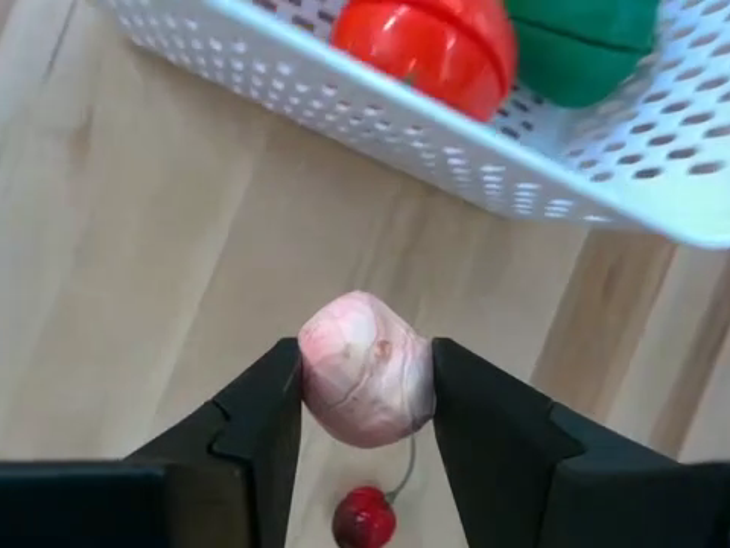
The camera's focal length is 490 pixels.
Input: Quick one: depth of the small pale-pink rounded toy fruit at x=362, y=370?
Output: ~0.09 m
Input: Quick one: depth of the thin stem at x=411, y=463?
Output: ~0.20 m
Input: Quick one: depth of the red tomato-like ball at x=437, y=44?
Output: ~0.13 m
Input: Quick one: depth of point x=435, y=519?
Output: ~0.20 m
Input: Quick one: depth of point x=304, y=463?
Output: ~0.18 m
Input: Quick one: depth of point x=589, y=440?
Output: ~0.07 m
